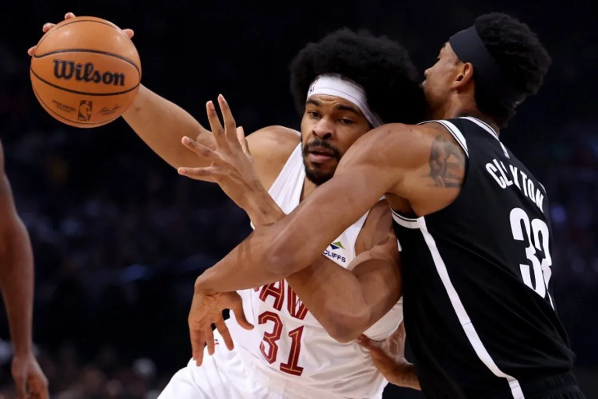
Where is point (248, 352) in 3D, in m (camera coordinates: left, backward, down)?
(0.22, -7.17, 0.68)

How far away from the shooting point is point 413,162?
5.48m

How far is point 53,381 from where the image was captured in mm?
12797

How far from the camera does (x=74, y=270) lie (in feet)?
46.3

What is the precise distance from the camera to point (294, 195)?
6977mm

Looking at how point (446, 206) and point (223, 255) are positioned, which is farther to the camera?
point (223, 255)

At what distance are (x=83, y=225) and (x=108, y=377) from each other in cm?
247

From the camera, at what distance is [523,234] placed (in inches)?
230

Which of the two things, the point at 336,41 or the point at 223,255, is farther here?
the point at 223,255

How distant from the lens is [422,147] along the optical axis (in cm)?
552

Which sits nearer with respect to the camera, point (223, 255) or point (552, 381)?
point (552, 381)

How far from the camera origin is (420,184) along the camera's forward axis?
5504 millimetres

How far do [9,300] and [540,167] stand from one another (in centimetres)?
913

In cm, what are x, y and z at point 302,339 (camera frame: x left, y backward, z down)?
(-1, -683, 59)

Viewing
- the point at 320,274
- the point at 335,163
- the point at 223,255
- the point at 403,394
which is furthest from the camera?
the point at 223,255

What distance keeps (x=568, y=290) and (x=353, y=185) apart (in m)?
9.38

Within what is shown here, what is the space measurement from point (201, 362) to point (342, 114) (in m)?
1.16

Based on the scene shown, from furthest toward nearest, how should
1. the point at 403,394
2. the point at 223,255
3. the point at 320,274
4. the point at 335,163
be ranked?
1. the point at 223,255
2. the point at 403,394
3. the point at 335,163
4. the point at 320,274

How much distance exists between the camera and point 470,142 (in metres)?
5.76

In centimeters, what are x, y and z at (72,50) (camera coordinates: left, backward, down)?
(91, -648, -59)

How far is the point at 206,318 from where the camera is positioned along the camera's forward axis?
607cm

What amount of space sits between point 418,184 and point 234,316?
1.32 m

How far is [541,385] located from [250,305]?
5.98 ft
